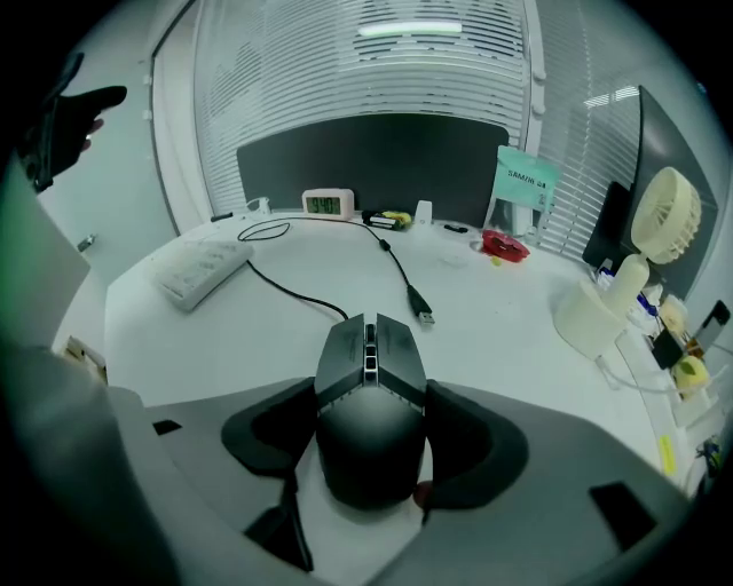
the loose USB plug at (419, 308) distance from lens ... 16.5 cm
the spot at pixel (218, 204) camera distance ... 65.9 cm
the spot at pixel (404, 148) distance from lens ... 31.4 cm
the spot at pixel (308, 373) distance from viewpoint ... 12.4 cm
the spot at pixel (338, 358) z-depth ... 10.1 cm
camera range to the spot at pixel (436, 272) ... 23.3 cm
